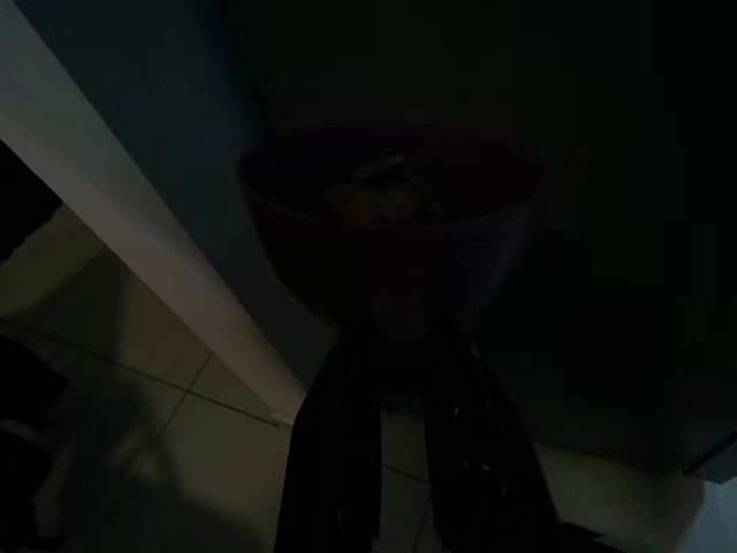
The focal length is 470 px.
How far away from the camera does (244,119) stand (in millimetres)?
375

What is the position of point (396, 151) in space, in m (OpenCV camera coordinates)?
(0.008, -0.043, 0.167)

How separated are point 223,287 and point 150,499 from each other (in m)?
0.717

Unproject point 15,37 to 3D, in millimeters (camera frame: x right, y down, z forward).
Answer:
(-188, -122, 241)

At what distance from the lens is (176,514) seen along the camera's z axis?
881mm

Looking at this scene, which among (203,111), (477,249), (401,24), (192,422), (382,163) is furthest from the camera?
(192,422)

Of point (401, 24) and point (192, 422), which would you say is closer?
point (401, 24)

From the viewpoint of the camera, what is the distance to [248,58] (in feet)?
1.054

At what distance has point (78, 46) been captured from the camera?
0.830 feet

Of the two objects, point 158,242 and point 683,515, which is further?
point 683,515

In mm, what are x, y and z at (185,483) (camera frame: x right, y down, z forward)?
(-378, 420, 916)

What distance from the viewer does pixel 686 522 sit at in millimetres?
730

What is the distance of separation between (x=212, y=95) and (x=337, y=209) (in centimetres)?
25.0

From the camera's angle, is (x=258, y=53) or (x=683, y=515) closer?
(x=258, y=53)

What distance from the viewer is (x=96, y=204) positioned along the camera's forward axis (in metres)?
0.374

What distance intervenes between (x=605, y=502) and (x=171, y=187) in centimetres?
81.9

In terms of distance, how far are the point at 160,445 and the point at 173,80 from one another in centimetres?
89.1

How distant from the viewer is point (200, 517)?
34.22 inches

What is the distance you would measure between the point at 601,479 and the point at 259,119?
2.607 feet

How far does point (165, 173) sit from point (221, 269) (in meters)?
0.106

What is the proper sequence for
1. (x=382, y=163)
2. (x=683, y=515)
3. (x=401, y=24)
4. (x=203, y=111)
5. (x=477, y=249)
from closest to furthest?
(x=477, y=249)
(x=382, y=163)
(x=401, y=24)
(x=203, y=111)
(x=683, y=515)

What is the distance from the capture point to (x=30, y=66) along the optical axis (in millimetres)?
254

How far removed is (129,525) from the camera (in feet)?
2.898
